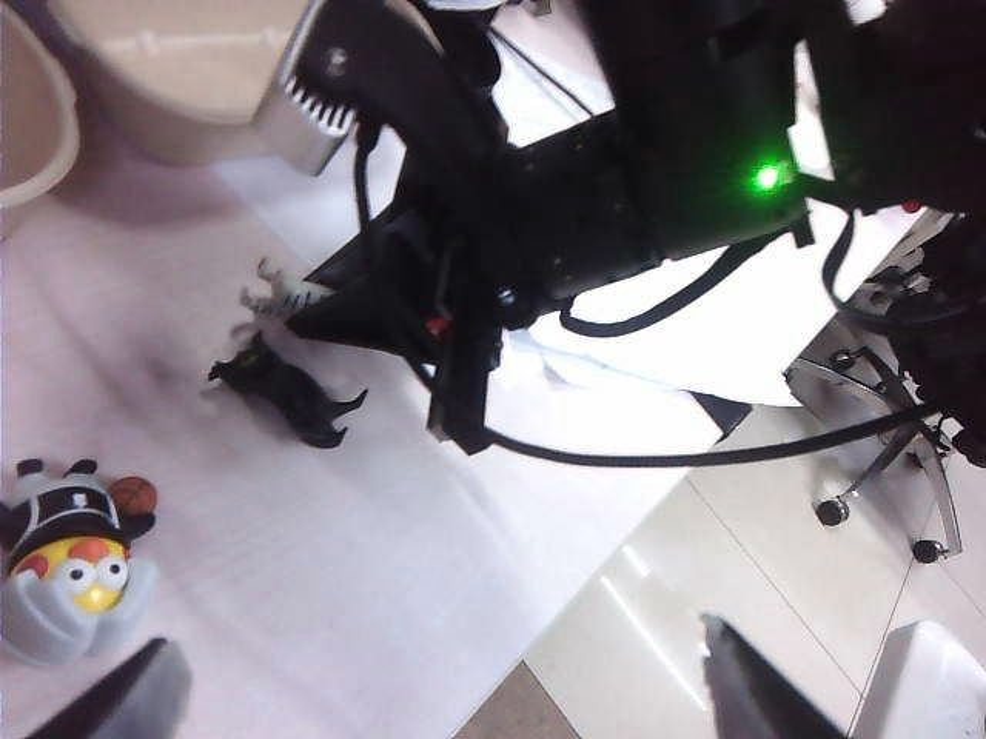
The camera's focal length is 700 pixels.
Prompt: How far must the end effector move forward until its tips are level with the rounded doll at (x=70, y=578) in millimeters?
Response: 71mm

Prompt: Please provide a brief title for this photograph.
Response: Robotic Arm Above a Tabletop

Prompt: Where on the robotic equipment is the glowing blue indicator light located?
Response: The glowing light is green, not blue.

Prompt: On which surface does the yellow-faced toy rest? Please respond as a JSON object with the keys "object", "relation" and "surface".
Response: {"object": "yellow-faced toy", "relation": "on", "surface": "white table"}

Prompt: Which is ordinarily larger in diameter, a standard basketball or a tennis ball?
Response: A standard basketball.

